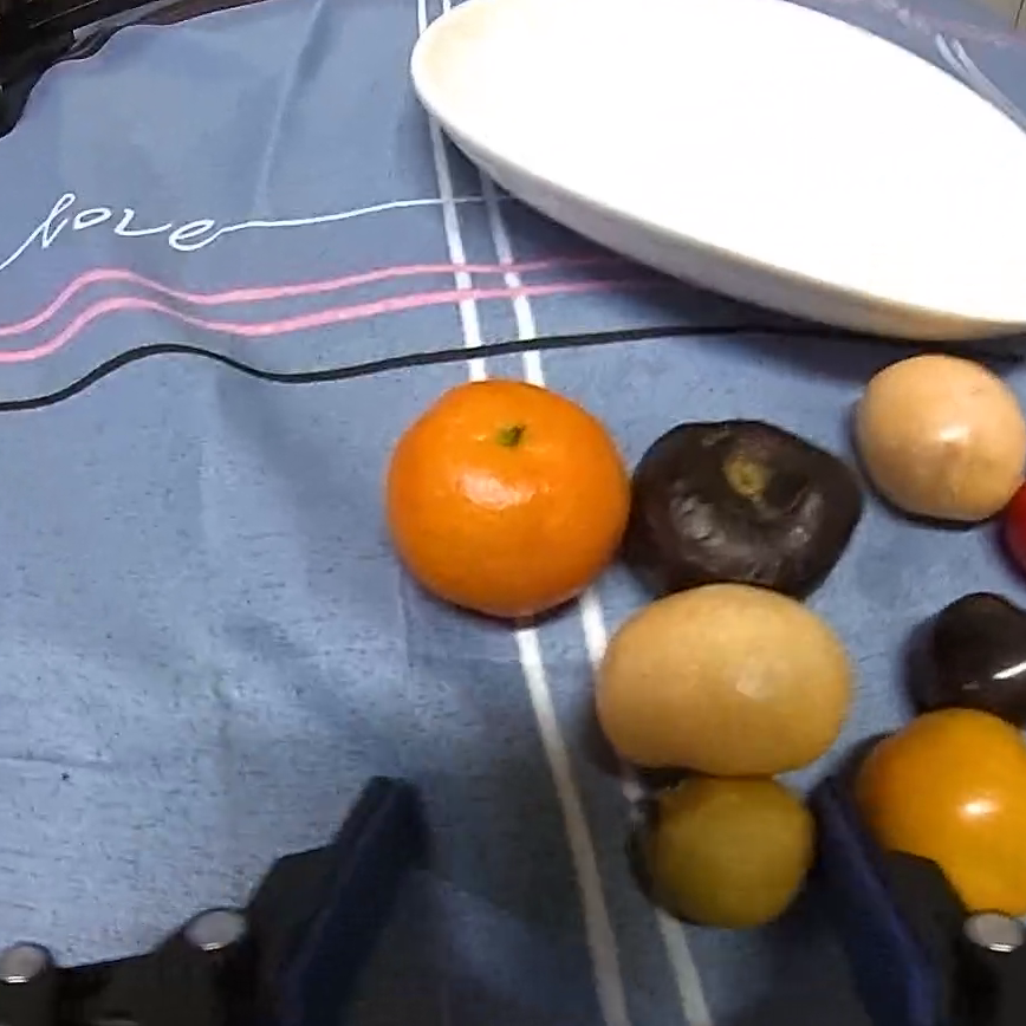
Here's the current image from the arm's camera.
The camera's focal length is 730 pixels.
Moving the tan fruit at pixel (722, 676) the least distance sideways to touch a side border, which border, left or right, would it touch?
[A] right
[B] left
[A]
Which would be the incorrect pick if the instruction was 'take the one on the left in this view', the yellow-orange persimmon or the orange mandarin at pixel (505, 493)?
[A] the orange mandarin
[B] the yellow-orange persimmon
[B]
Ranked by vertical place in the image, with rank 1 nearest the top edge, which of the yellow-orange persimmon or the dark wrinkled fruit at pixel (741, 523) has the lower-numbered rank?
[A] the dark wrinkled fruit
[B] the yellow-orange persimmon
[A]
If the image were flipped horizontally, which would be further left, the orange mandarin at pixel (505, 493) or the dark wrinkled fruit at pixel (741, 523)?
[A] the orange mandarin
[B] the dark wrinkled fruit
[B]
